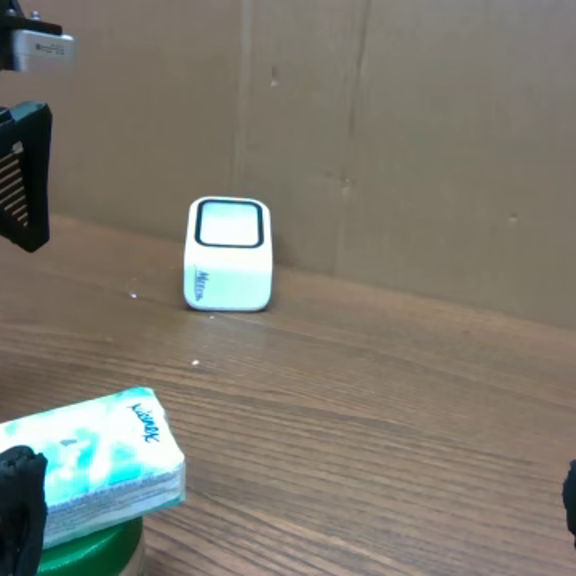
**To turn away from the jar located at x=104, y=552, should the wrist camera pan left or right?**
right

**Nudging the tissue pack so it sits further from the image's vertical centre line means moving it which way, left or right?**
left

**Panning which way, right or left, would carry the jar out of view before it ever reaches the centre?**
right

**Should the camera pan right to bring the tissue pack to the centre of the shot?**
no

